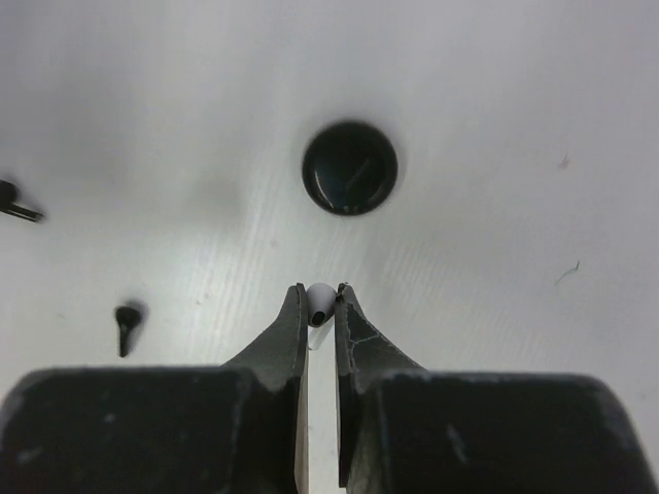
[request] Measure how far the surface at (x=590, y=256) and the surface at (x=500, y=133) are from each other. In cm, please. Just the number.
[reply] 8.3
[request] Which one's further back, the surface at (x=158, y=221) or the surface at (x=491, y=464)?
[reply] surface at (x=158, y=221)
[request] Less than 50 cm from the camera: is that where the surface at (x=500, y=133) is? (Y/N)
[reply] Y
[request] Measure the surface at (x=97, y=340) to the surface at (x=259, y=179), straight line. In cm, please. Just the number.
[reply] 14.0
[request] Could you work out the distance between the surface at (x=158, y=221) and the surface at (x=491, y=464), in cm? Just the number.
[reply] 23.0
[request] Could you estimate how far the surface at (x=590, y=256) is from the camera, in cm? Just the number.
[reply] 21.7
